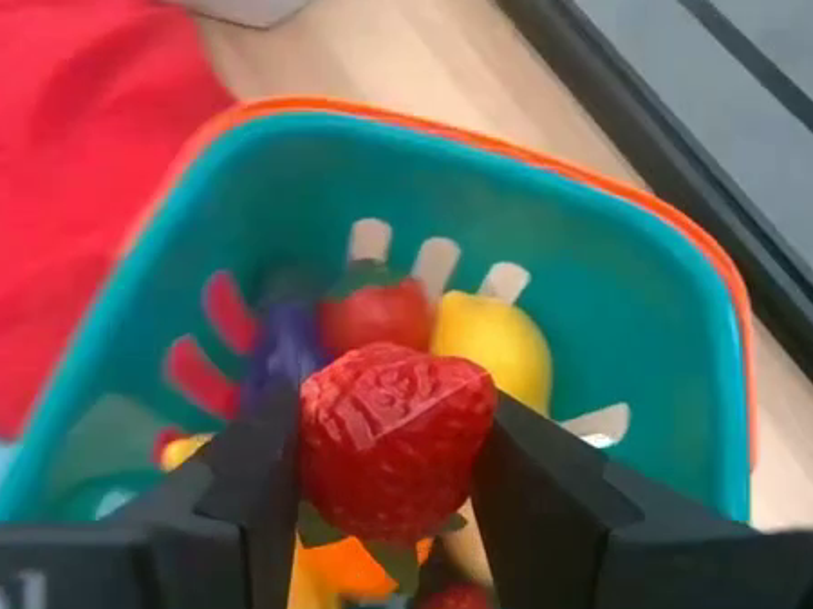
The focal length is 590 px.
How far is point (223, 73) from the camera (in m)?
0.308
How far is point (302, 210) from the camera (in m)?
0.212
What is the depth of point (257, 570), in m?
0.069
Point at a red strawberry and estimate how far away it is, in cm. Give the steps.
Position in the image: (396, 403)
Endpoints: (367, 541), (408, 349)
Span in pixels = √((408 − 367)² + (541 − 349)²) = 196 px
Actual span ≈ 3.2 cm
Distance from the camera = focal length × actual span ÷ span in pixels = 590 × 3.2 ÷ 196 = 9.6 cm
